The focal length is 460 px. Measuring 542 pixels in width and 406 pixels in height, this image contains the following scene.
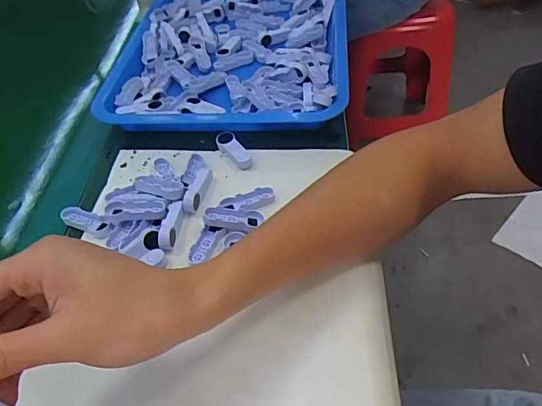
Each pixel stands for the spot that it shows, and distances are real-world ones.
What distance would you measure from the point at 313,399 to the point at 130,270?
0.14 meters

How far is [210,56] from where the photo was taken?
0.56 m

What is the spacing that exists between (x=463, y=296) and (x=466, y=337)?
102 mm

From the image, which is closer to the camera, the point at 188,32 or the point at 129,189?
the point at 129,189

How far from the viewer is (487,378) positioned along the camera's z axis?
98.1cm

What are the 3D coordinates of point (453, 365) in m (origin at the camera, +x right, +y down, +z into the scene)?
(0.403, 0.359, 1.019)

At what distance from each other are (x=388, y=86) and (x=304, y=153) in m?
1.37

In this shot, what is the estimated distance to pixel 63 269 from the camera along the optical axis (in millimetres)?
223

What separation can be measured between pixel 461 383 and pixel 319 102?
81.3cm

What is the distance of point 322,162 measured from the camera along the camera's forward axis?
17.47 inches

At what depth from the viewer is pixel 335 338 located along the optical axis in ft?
1.01

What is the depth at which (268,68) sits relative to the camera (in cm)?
53.6

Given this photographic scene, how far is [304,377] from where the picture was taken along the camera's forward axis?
0.29 m

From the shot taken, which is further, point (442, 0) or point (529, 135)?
point (442, 0)

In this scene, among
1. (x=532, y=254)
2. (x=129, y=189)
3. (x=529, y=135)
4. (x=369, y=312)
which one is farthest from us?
(x=532, y=254)

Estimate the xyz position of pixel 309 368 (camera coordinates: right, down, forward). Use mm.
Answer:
(25, 107, 297)

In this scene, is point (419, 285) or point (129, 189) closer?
point (129, 189)

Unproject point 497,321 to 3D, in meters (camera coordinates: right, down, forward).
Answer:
(0.527, 0.276, 1.073)

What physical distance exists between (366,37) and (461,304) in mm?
729

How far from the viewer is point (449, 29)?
126.7 cm

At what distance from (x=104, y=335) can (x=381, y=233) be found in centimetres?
19.9

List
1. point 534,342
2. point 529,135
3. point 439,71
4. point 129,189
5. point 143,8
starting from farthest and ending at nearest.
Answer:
point 439,71 → point 534,342 → point 143,8 → point 129,189 → point 529,135

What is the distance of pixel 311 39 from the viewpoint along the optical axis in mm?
566
